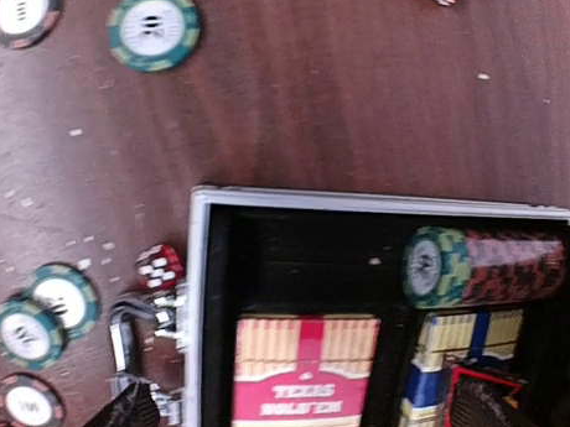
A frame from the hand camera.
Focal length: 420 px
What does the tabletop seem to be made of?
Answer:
Dark brown wood, or a wood-look surface
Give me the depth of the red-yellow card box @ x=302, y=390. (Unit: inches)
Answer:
Estimated at 7.5 inches.
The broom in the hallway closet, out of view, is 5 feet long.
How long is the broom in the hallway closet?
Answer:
5 feet
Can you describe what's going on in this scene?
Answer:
An open case with a black interior sits on a table, holding two packs that look like playing cards and a row of poker chips. More chips and a die lie on the table around it, along with small pale specks. Dark gripper tips show at the bottom edge.
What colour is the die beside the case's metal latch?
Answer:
The die is red with white markings.
